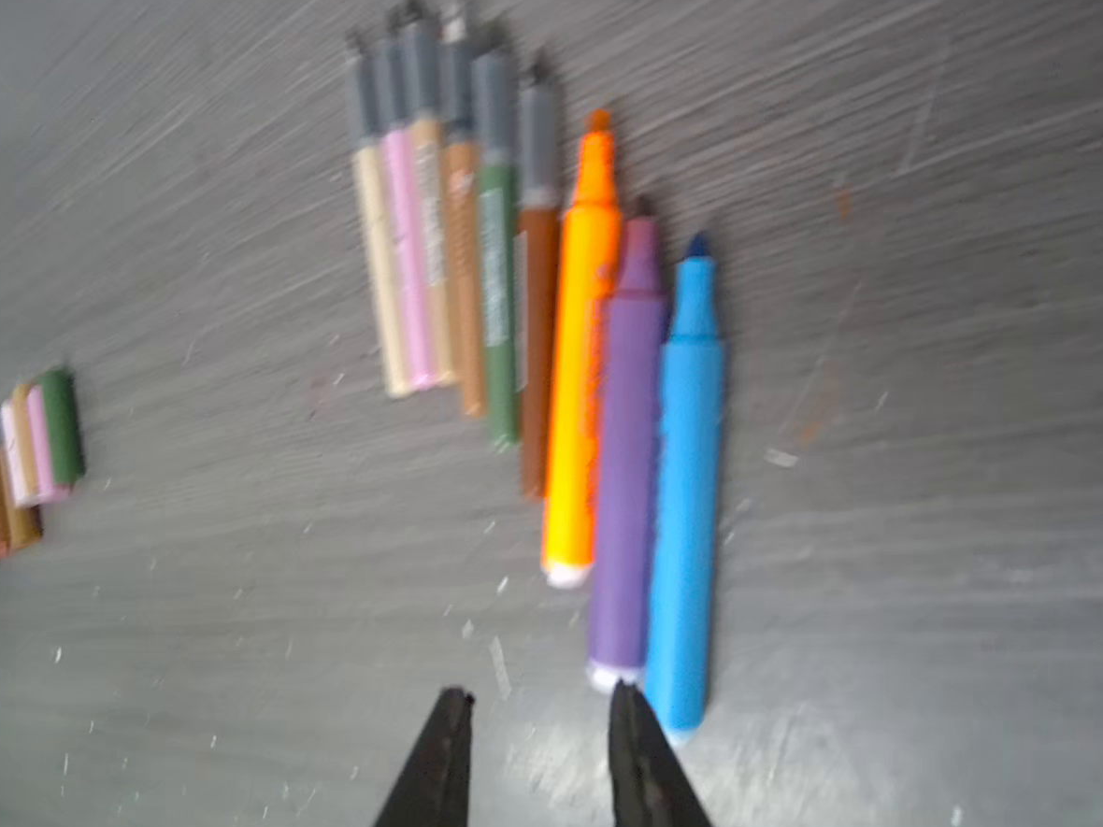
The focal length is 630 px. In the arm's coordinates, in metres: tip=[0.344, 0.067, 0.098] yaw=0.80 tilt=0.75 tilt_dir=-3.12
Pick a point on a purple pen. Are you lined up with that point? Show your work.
Purple pen: at (637, 305)
Going straight down, the gripper lands at: (707, 581)
Offset right in the picture: about -0.016 m
Offset up in the picture: about 0.065 m
Picture right, in the arm's axes = (cos(yaw), sin(yaw)) = (cos(0.80), sin(0.80)) = (0.697, 0.717)
Picture up, in the arm's axes = (-sin(yaw), cos(yaw)) = (-0.717, 0.697)
Move = offset right * picture right + offset up * picture up = -0.016 * (0.697, 0.717) + 0.065 * (-0.717, 0.697) = (-0.058, 0.034) m
New position = tip + move = (0.344, 0.067) + (-0.058, 0.034) = (0.286, 0.101) m
Length of the move = sqrt((-0.058)^2 + 0.034^2) = 0.067 m
Lined up (within 0.02 m)? 0.067 >= 0.02, so no
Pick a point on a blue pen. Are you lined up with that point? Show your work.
Blue pen: at (693, 348)
Going straight down, the gripper lands at: (707, 581)
Offset right in the picture: about -0.001 m
Offset up in the picture: about 0.054 m
Picture right, in the arm's axes = (cos(yaw), sin(yaw)) = (cos(0.80), sin(0.80)) = (0.697, 0.717)
Picture up, in the arm's axes = (-sin(yaw), cos(yaw)) = (-0.717, 0.697)
Move = offset right * picture right + offset up * picture up = -0.001 * (0.697, 0.717) + 0.054 * (-0.717, 0.697) = (-0.039, 0.037) m
New position = tip + move = (0.344, 0.067) + (-0.039, 0.037) = (0.305, 0.104) m
Length of the move = sqrt((-0.039)^2 + 0.037^2) = 0.054 m
Lined up (within 0.02 m)? 0.054 >= 0.02, so no
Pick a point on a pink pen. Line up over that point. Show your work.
Pink pen: at (393, 103)
Going straight down, the gripper lands at: (707, 581)
Offset right in the picture: about -0.103 m
Offset up in the picture: about 0.135 m
Picture right, in the arm's axes = (cos(yaw), sin(yaw)) = (cos(0.80), sin(0.80)) = (0.697, 0.717)
Picture up, in the arm's axes = (-sin(yaw), cos(yaw)) = (-0.717, 0.697)
Move = offset right * picture right + offset up * picture up = -0.103 * (0.697, 0.717) + 0.135 * (-0.717, 0.697) = (-0.169, 0.020) m
New position = tip + move = (0.344, 0.067) + (-0.169, 0.020) = (0.175, 0.087) m
Length of the move = sqrt((-0.169)^2 + 0.020^2) = 0.170 m
Already lined up (within 0.02 m)? 0.170 >= 0.02, so no
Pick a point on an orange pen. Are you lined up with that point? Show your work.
Orange pen: at (594, 220)
Going straight down, the gripper lands at: (707, 581)
Offset right in the picture: about -0.028 m
Offset up in the picture: about 0.088 m
Picture right, in the arm's axes = (cos(yaw), sin(yaw)) = (cos(0.80), sin(0.80)) = (0.697, 0.717)
Picture up, in the arm's axes = (-sin(yaw), cos(yaw)) = (-0.717, 0.697)
Move = offset right * picture right + offset up * picture up = -0.028 * (0.697, 0.717) + 0.088 * (-0.717, 0.697) = (-0.083, 0.041) m
New position = tip + move = (0.344, 0.067) + (-0.083, 0.041) = (0.261, 0.108) m
Length of the move = sqrt((-0.083)^2 + 0.041^2) = 0.093 m
Lined up (within 0.02 m)? 0.093 >= 0.02, so no
